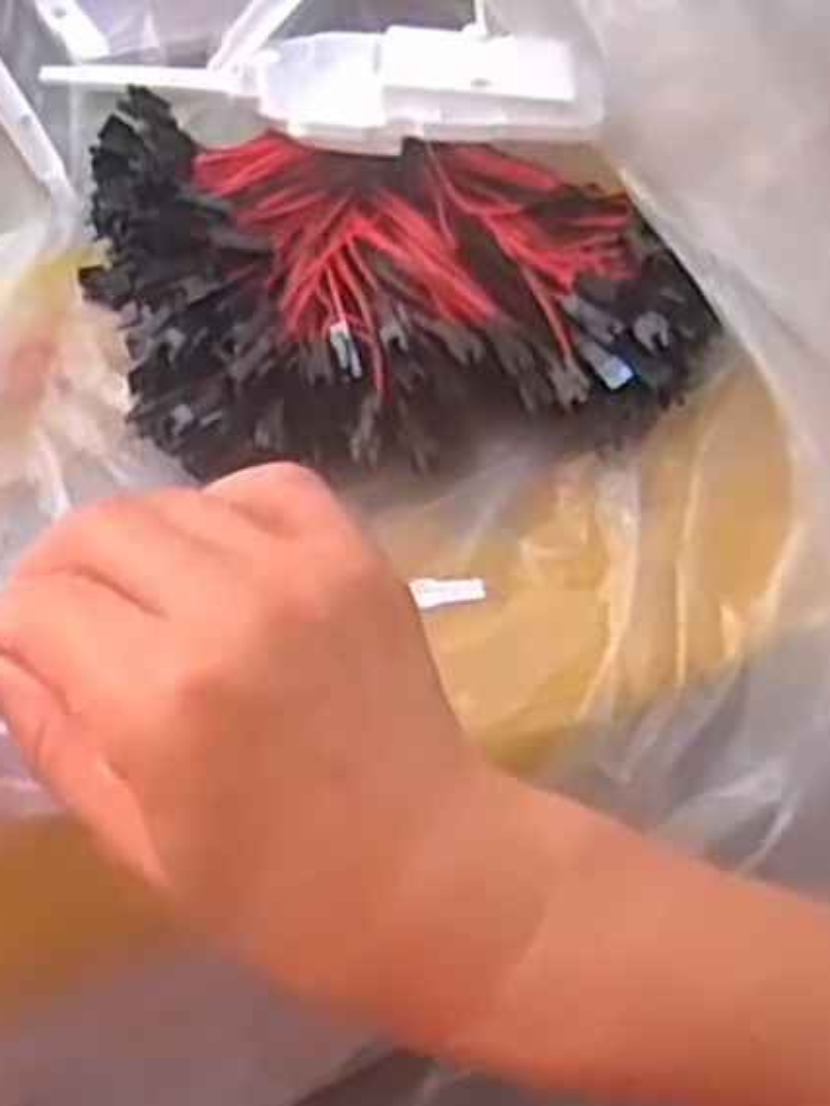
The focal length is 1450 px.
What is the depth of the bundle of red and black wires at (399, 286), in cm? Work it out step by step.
Endpoints: (79, 274), (699, 375)
Real size: about 18.1 cm
Size in the image = sqrt((699 - 79)^2 + (375 - 274)^2) = 628 px
Distance = focal length * real size / size in the image = 1450 * 18.1 / 628 = 41.8 cm
